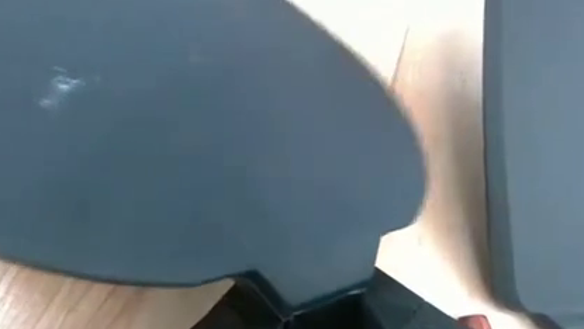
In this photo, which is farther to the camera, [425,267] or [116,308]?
[425,267]

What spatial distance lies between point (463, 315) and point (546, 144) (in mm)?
58

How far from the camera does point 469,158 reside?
0.524 ft

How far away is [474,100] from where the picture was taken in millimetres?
172

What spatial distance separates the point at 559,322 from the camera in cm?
14.0

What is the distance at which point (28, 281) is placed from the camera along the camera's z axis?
9.8cm

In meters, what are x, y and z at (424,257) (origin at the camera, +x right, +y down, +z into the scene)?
(0.040, 0.028, 0.138)

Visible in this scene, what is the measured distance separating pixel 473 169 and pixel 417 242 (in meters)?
0.038

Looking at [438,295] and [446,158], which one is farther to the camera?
[446,158]

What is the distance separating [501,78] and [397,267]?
0.207ft

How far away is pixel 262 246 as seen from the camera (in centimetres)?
9.4

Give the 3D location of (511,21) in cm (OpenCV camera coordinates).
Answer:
(6.4, -4.2, 13.8)

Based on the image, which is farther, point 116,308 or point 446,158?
point 446,158

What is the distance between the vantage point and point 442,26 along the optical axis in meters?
0.181

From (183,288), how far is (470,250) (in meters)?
0.090

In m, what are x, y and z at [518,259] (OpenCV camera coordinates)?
(0.068, 0.029, 0.138)

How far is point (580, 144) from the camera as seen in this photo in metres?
0.146

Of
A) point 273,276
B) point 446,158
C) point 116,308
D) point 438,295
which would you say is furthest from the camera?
point 446,158

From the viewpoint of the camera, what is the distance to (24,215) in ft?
0.289

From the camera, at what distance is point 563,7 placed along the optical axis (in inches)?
5.69

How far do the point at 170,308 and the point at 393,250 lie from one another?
0.218 feet

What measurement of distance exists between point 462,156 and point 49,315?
0.133 meters

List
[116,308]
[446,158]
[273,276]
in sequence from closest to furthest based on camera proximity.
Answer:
[273,276] → [116,308] → [446,158]
